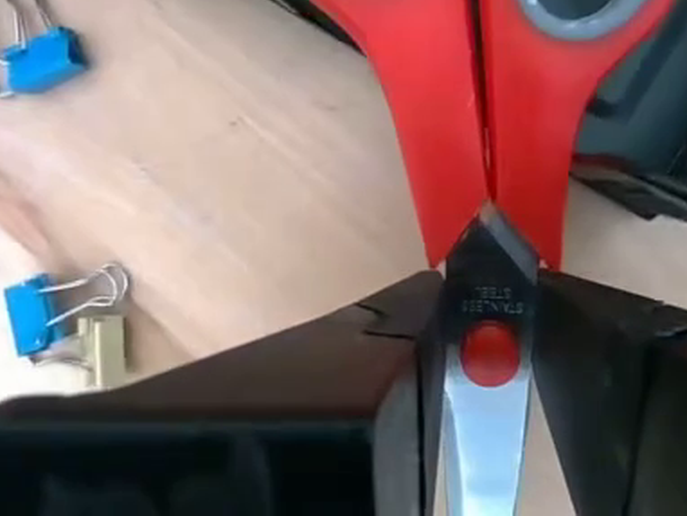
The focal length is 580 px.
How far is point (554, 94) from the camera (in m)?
0.091
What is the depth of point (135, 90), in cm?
13.0
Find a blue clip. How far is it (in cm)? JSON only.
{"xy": [38, 333], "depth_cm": 12.8}
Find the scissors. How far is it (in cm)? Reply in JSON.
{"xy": [490, 67], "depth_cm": 9.0}
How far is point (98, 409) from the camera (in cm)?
3.9
